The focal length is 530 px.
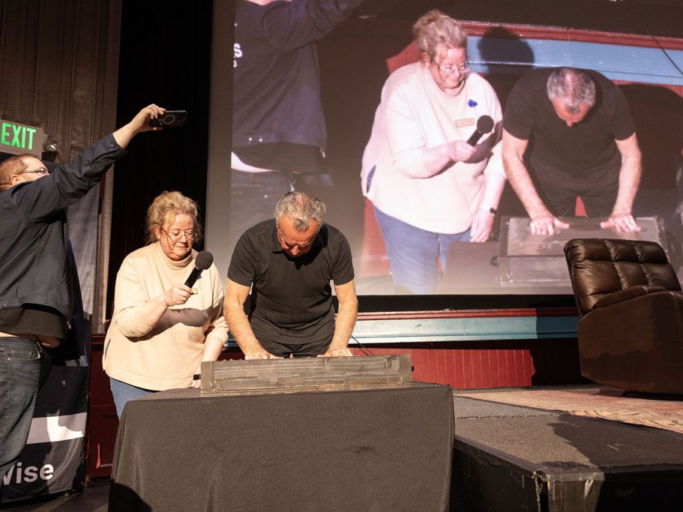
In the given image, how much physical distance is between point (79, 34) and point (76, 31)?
27mm

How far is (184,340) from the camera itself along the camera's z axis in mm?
1890

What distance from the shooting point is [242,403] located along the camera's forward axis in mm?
1249

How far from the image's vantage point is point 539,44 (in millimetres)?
4203

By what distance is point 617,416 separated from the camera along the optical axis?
7.24ft

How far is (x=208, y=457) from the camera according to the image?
1222 mm

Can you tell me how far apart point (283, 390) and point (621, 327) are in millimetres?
2489

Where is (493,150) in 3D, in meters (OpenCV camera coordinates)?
(1.15, -0.80, 3.98)

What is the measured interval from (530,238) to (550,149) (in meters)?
0.74

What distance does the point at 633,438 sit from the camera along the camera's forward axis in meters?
1.64

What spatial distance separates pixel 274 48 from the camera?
3931 mm

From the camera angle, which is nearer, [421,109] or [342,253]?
[342,253]

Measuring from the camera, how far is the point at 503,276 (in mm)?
3849

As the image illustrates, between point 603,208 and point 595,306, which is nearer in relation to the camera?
point 595,306

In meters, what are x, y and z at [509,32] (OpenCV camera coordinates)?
(1.33, -1.76, 4.17)

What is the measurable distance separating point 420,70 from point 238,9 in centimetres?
142

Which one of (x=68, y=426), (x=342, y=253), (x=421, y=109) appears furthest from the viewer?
(x=421, y=109)

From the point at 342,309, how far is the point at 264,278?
1.06 feet

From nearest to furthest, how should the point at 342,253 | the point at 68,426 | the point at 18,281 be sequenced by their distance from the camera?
the point at 18,281, the point at 342,253, the point at 68,426

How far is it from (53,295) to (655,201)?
4181 millimetres

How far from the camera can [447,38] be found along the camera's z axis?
4.09 meters

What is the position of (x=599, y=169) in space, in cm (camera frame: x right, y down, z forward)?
(201, -67, 411)

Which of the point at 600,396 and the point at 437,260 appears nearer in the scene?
the point at 600,396
